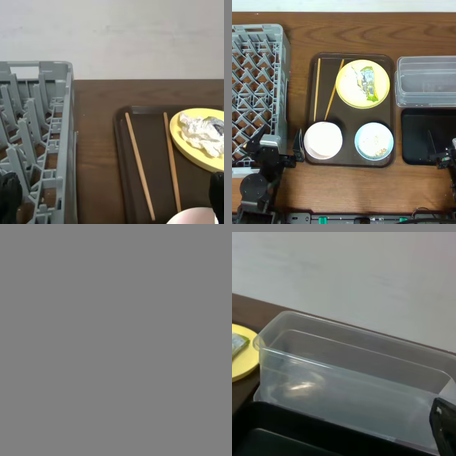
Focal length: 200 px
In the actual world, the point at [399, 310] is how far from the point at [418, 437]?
About 37.8cm apart.
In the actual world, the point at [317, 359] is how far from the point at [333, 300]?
About 26.5cm apart.
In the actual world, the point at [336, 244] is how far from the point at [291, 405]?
About 42.5cm apart.
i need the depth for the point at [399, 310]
I'd estimate 58.4cm.
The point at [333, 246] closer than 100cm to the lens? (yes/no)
Yes.
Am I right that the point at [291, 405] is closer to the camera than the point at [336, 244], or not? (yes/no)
Yes.
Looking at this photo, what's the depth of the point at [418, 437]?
It's about 28.5cm away.
